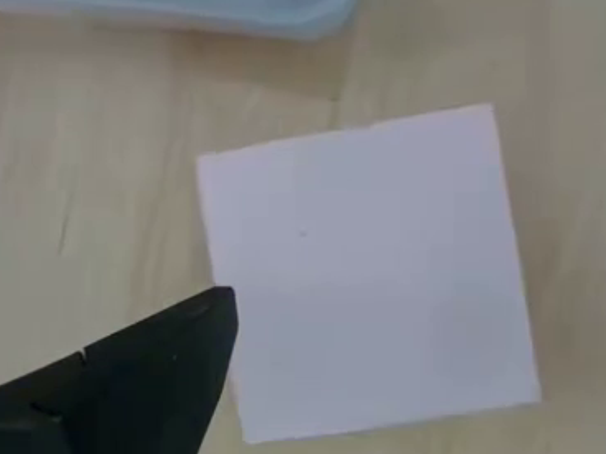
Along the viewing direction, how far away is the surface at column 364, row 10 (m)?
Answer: 0.138
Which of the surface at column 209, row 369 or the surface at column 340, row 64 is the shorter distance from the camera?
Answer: surface at column 209, row 369
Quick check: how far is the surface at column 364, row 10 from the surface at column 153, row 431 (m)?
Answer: 0.110
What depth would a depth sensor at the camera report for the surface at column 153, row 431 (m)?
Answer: 0.082
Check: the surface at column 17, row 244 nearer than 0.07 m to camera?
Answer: no
